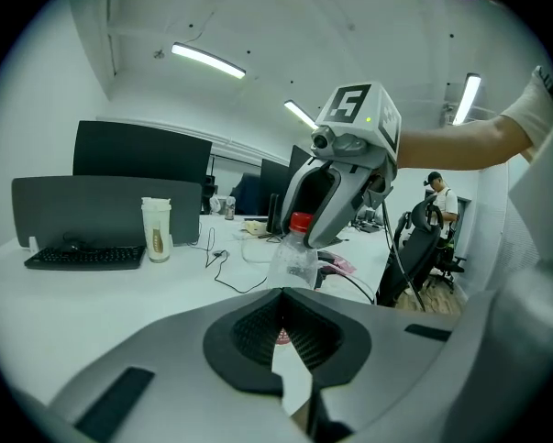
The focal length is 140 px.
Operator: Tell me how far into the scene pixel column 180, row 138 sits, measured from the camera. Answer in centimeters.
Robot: 47
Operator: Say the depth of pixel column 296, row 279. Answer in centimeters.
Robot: 15
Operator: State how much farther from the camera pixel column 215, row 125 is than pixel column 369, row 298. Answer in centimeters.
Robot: 223
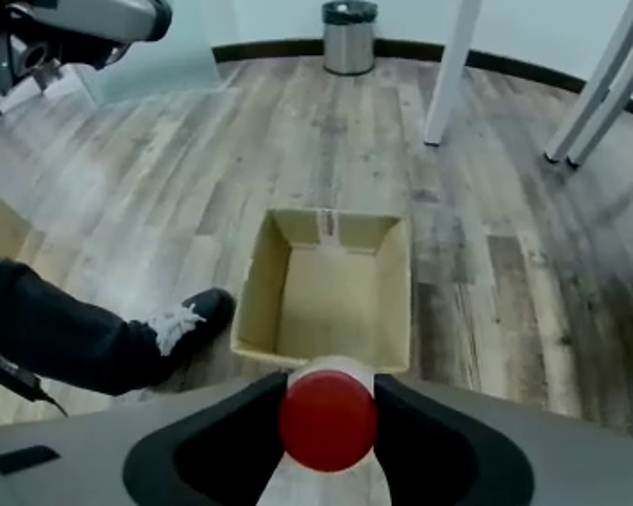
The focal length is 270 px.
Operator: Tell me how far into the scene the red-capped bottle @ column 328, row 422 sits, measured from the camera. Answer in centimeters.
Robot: 9
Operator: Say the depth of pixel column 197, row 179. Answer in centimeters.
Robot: 83
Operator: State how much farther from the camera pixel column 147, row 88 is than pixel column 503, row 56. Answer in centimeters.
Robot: 18
